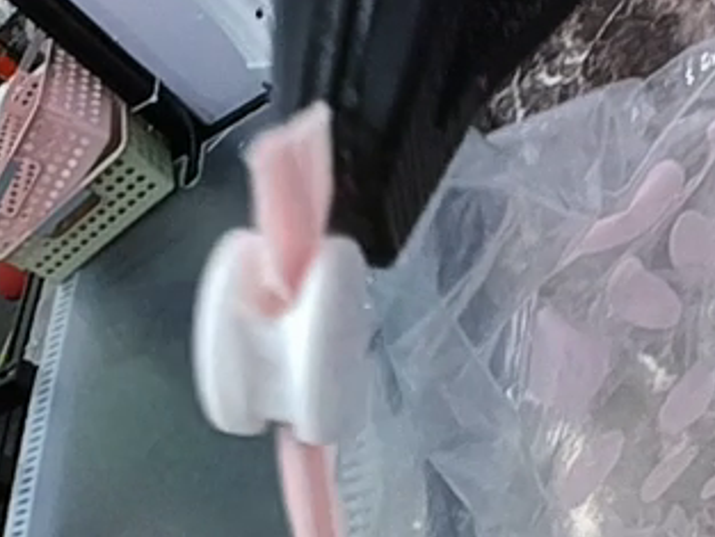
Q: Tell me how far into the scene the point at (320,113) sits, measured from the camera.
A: ~68mm
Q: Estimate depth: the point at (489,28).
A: ~100mm
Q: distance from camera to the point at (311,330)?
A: ~65mm
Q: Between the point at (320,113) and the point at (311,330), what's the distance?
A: ~19mm
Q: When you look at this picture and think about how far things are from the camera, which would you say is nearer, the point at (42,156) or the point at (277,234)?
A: the point at (277,234)
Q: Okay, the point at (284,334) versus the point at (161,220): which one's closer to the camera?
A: the point at (284,334)
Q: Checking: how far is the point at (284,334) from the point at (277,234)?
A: ~8mm
